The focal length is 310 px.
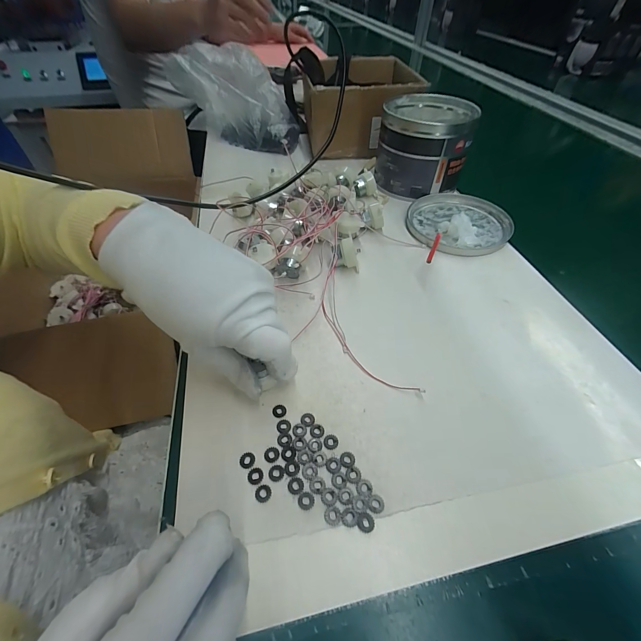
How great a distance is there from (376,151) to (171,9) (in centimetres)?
53.0

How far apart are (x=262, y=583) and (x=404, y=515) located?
0.305 ft

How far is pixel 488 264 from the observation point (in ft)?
1.182

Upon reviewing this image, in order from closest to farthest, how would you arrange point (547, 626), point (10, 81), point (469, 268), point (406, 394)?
point (547, 626), point (406, 394), point (469, 268), point (10, 81)

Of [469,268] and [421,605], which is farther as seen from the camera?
[469,268]

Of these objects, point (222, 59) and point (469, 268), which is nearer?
point (469, 268)

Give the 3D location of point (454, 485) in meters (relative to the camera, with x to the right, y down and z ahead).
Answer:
(0.091, 0.112, 0.208)

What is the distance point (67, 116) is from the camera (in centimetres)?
59.3

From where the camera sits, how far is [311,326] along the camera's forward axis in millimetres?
294

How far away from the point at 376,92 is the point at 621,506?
0.556 meters

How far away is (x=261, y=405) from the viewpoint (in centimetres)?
24.4

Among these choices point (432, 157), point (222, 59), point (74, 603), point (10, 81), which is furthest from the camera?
point (10, 81)

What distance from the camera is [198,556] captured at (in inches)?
5.64

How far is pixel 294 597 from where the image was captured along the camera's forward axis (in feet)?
0.562

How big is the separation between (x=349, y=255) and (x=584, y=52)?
129.9 centimetres

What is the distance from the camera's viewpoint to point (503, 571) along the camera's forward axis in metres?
0.178

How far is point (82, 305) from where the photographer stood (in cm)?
53.1

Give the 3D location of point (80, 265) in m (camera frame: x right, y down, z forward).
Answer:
(-0.168, -0.038, 0.215)

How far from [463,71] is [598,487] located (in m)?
1.289

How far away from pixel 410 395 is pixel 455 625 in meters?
0.133

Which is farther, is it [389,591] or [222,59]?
[222,59]

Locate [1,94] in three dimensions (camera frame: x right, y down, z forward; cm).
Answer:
(-121.6, -86.1, 117.2)

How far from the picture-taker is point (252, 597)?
171 mm
